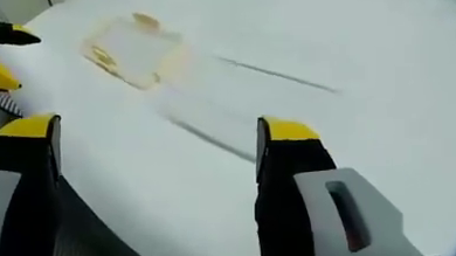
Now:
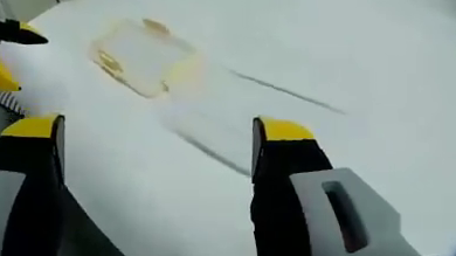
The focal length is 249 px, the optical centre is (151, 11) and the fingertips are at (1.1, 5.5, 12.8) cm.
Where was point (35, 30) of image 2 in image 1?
[28, 31]
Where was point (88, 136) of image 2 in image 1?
[83, 129]
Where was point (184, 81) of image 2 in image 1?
[176, 71]
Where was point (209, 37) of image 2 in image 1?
[199, 28]
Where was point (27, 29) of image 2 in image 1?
[20, 30]
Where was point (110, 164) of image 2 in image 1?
[107, 155]
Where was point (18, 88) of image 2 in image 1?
[18, 85]
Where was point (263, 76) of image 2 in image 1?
[254, 62]
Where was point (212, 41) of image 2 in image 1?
[202, 32]
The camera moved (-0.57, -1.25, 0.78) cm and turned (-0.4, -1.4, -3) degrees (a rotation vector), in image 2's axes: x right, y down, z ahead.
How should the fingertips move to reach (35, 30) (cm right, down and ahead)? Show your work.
Match in image 1: (28, 31)
Lens distortion: too large to triangulate
Depth by eye: about 32.8 cm
Right of the camera: about -16.6 cm
Down from the camera: about 2.8 cm
Offset = (right, down, depth) - fingertips = (-16.6, 2.8, 32.8) - (1.1, 5.5, 12.8) = (-17.7, -2.7, 20.0) cm
Would the fingertips close on that exact spot? no
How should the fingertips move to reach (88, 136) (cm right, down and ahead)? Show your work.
Match in image 1: (83, 129)
Lens distortion: too large to triangulate
Depth by eye: about 26.7 cm
Right of the camera: about -7.7 cm
Down from the camera: about 15.2 cm
Offset = (right, down, depth) - fingertips = (-7.7, 15.2, 26.7) - (1.1, 5.5, 12.8) = (-8.8, 9.7, 13.9) cm
Would the fingertips close on that exact spot? no
